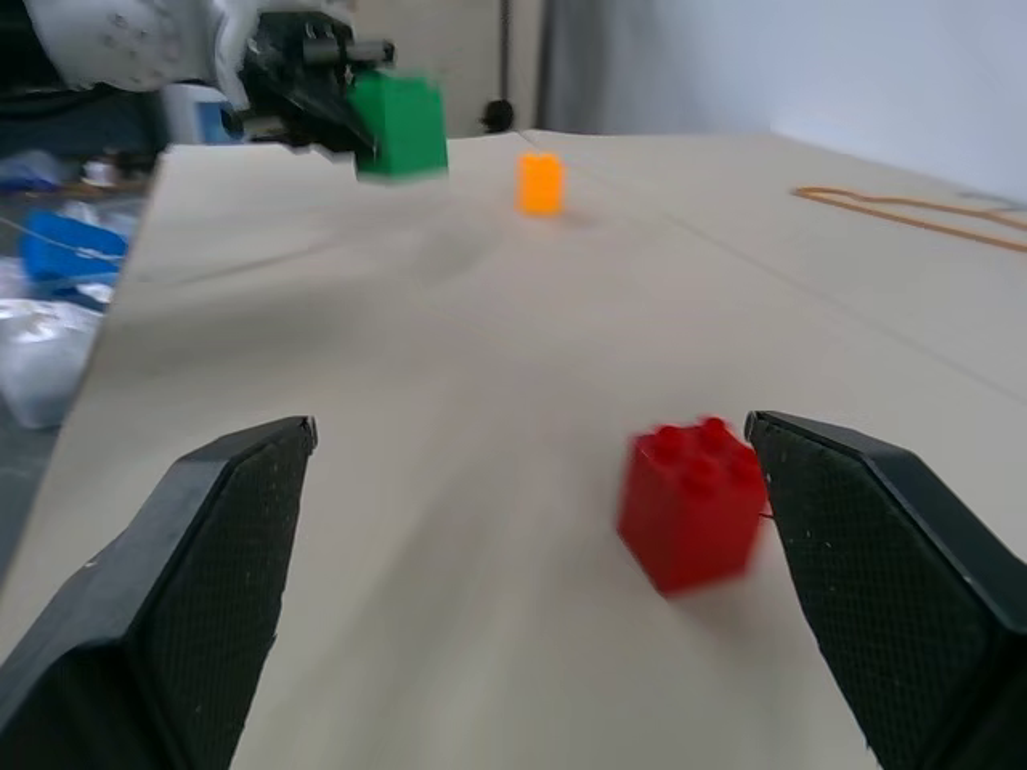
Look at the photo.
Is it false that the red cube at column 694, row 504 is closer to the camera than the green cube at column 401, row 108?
No

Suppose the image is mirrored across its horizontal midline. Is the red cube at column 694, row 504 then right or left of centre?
Right

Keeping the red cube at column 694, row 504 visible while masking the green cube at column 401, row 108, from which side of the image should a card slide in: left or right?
Left

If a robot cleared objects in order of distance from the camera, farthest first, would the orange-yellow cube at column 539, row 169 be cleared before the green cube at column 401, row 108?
Yes

